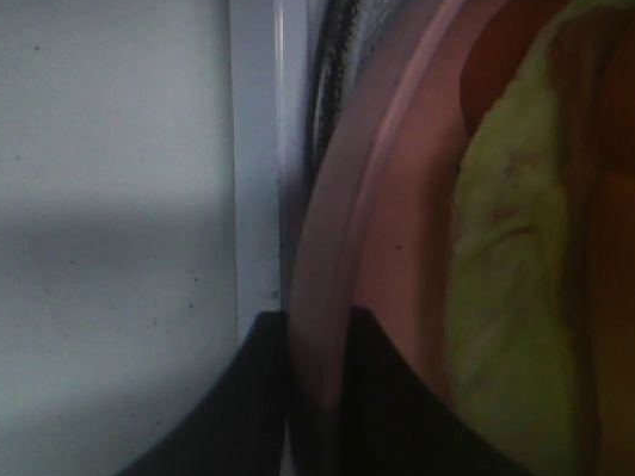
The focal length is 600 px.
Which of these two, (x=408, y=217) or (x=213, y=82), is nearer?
(x=408, y=217)

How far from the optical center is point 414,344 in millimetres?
141

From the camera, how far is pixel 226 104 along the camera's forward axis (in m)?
0.172

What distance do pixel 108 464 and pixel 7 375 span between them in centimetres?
3.8

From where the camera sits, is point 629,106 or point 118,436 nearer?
point 629,106

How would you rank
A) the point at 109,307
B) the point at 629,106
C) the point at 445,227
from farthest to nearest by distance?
the point at 109,307 > the point at 445,227 > the point at 629,106

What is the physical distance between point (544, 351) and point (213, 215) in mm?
96

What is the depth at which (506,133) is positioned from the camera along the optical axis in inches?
5.02

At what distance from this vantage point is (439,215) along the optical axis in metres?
0.136

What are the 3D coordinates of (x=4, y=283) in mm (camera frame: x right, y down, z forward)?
(-79, 11, 152)

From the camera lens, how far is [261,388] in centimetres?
8.8

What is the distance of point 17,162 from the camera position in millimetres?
149

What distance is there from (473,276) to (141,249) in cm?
9.1

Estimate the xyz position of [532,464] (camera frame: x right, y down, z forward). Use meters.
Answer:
(0.048, 0.050, 0.137)

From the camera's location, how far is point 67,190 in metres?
0.156

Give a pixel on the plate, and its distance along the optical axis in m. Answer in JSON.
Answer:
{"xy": [333, 235], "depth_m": 0.099}

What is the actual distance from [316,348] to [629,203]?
0.226ft

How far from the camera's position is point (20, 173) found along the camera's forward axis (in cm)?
15.0
